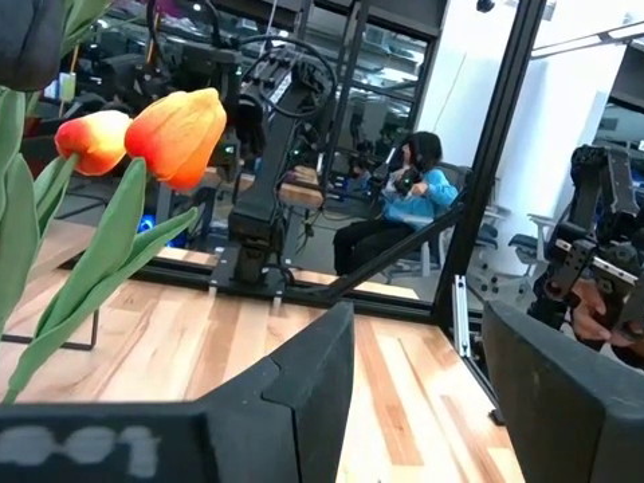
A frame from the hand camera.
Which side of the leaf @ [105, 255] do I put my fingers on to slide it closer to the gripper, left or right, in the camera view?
left
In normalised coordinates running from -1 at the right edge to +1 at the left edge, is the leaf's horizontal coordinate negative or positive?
positive
